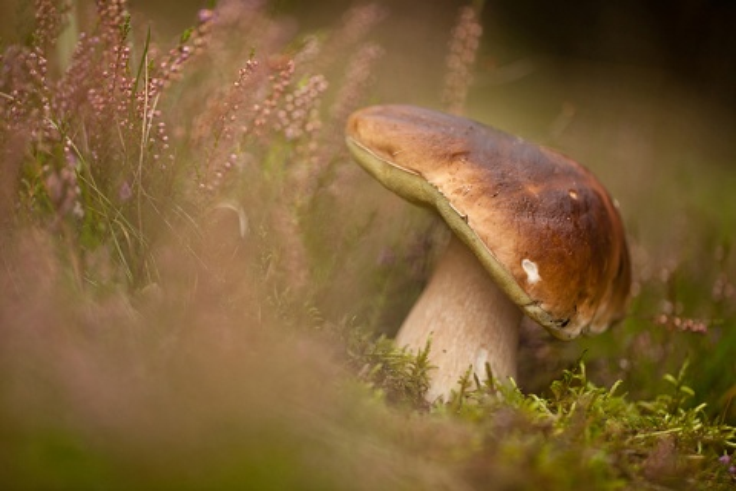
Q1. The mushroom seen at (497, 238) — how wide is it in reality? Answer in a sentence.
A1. A gripper closing on the mushroom seen at (497, 238) needs an opening of about 103 mm.

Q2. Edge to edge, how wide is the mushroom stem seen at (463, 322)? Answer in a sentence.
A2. From the image, the width of the mushroom stem seen at (463, 322) is estimated at 47 mm.

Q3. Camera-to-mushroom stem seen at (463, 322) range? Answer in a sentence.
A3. The camera sees the mushroom stem seen at (463, 322) at a depth of 345 mm.

